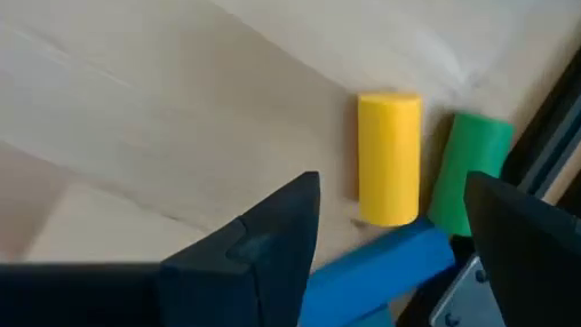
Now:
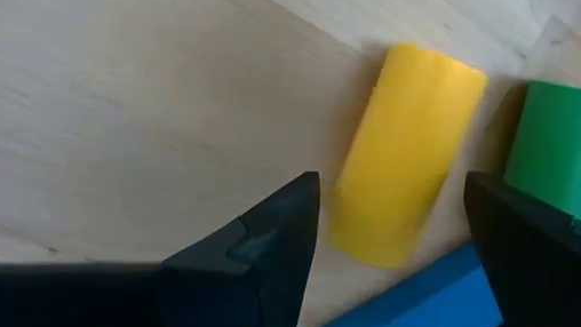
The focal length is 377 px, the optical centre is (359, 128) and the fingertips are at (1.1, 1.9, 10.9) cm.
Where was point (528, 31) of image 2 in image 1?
[457, 78]
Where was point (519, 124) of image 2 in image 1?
[448, 142]
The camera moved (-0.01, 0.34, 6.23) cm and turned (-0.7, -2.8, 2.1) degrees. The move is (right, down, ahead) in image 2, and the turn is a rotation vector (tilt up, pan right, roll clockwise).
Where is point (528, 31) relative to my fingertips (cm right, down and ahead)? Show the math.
Match in image 1: (457, 78)
Lens distortion: small
Without the rotation = (457, 78) rotated by (0.7, 2.8, -2.1) degrees = (475, 69)
Disparity in x = 475 − 528 = -53 px
Pixels from centre = 475 − 359 = 116 px
Depth = (focal length × move right − pixels from centre × move ahead) ÷ disparity = (377 × (-0.01) − 116 × 6.23) ÷ (-53) = (-3.77 − 722.68) ÷ (-53) = -726.45 ÷ (-53) = 13.7 cm
Right of the camera = (x − centre x) × depth ÷ focal length = (528 − 359) × 13.7 ÷ 377 = 6.1 cm
Down from the camera = (y − centre y) × depth ÷ focal length = (31 − 128) × 13.7 ÷ 377 = -3.5 cm
From the fingertips = (right, down, depth) − fingertips = (6.1, -3.5, 13.7) − (1.1, 1.9, 10.9) = (5.0, -5.4, 2.8) cm
Is that point where the fingertips would close? no
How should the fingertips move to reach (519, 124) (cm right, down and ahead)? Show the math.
Match in image 1: (448, 142)
Lens distortion: small
Without the rotation = (448, 142) rotated by (0.7, 2.8, -2.1) degrees = (468, 134)
Disparity in x = 468 − 519 = -51 px
Pixels from centre = 468 − 359 = 109 px
Depth = (focal length × move right − pixels from centre × move ahead) ÷ disparity = (377 × (-0.01) − 109 × 6.23) ÷ (-51) = (-3.77 − 679.07) ÷ (-51) = -682.84 ÷ (-51) = 13.4 cm
Right of the camera = (x − centre x) × depth ÷ focal length = (519 − 359) × 13.4 ÷ 377 = 5.7 cm
Down from the camera = (y − centre y) × depth ÷ focal length = (124 − 128) × 13.4 ÷ 377 = -0.1 cm
From the fingertips = (right, down, depth) − fingertips = (5.7, -0.1, 13.4) − (1.1, 1.9, 10.9) = (4.6, -2.0, 2.5) cm
Is that point where the fingertips would close? no
